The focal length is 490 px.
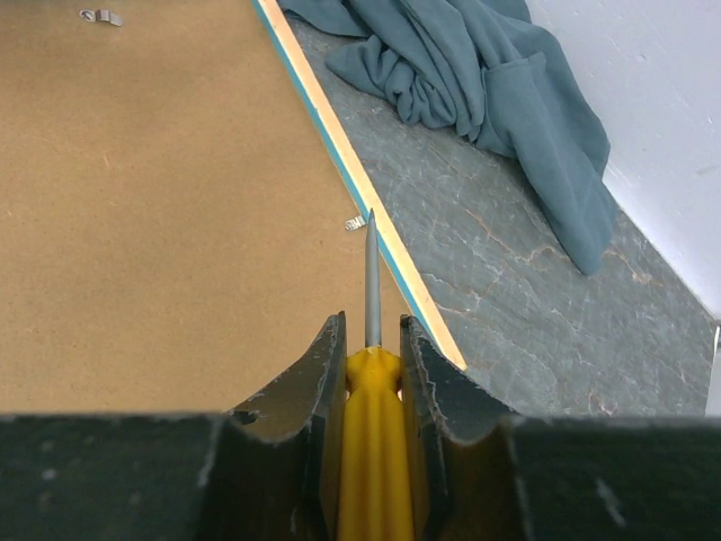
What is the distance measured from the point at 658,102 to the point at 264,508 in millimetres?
555

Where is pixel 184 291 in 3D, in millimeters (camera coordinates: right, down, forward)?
(-100, 12, 282)

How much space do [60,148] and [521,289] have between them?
347 mm

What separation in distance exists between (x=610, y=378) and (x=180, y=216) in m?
0.393

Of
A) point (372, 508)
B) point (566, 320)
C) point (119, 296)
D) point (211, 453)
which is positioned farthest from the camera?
point (566, 320)

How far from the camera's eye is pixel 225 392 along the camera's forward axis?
275 mm

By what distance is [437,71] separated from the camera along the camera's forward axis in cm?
38.7

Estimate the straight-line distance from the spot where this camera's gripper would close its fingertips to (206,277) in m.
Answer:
0.169

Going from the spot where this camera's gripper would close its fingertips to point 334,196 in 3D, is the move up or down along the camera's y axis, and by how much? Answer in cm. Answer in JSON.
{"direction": "up", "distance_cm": 6.9}

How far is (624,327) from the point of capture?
1.552ft

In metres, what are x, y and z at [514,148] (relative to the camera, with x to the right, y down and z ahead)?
(0.138, -0.109, 0.428)

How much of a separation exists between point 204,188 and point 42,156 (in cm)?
8.3

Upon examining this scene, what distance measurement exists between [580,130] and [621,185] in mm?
100

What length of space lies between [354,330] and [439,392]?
0.236 metres

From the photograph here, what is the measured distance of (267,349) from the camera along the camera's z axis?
0.957 feet

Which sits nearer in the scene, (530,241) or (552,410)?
(552,410)

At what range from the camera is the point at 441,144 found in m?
0.424

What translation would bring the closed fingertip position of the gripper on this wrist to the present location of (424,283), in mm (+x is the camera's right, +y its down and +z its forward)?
(44, -7, 221)

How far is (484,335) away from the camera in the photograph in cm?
38.4

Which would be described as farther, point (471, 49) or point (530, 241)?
point (530, 241)

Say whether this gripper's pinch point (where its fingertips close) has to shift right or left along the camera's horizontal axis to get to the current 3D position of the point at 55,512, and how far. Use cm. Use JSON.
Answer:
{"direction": "left", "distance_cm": 2.4}

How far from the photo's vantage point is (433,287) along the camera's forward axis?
373mm

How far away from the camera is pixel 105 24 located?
31.2cm

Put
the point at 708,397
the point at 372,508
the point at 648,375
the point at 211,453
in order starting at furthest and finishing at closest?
the point at 708,397 > the point at 648,375 > the point at 372,508 > the point at 211,453

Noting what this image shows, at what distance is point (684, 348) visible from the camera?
0.513 meters

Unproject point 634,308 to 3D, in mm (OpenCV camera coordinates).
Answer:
(285, 39, 491)
